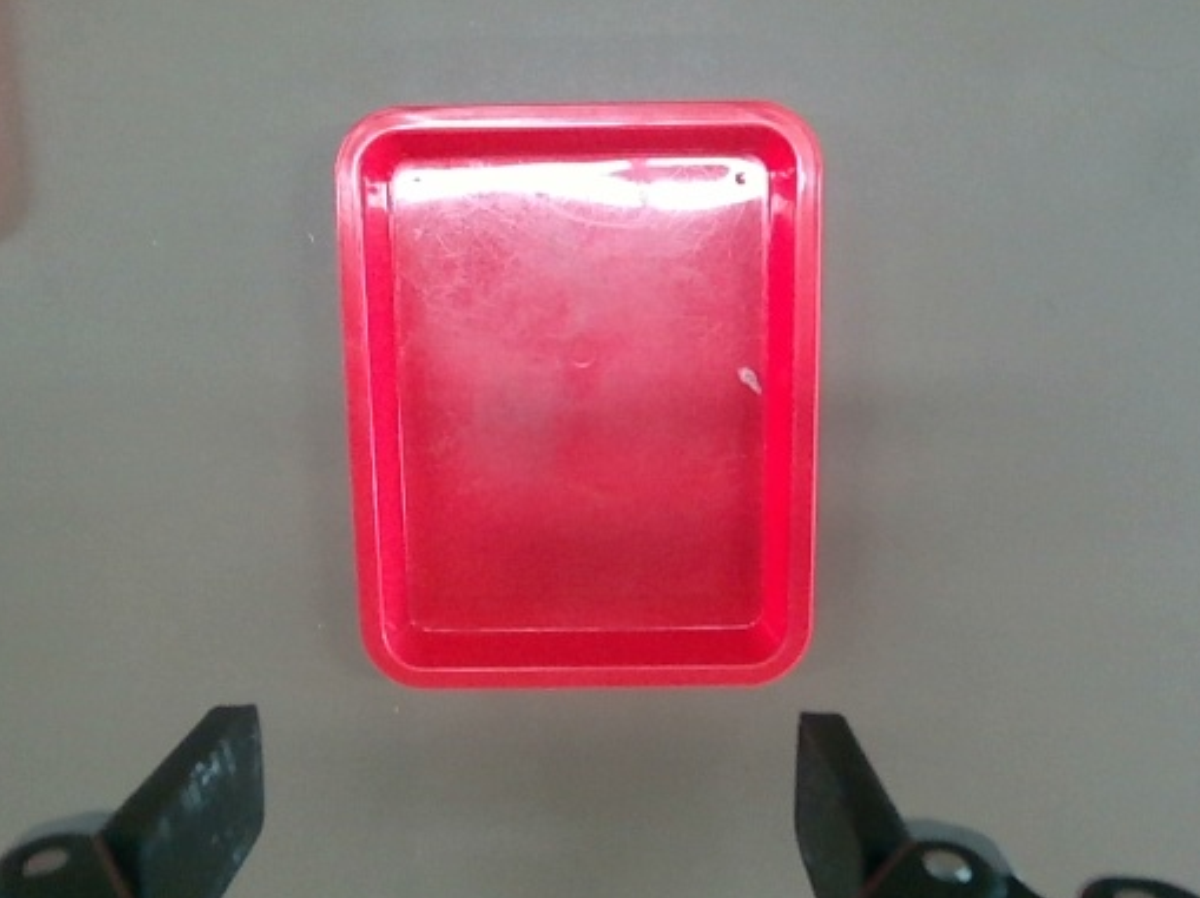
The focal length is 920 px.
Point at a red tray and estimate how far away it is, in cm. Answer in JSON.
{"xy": [581, 286], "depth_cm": 53.1}
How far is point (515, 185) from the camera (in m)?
0.52
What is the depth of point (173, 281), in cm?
53.6
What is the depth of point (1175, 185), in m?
0.52
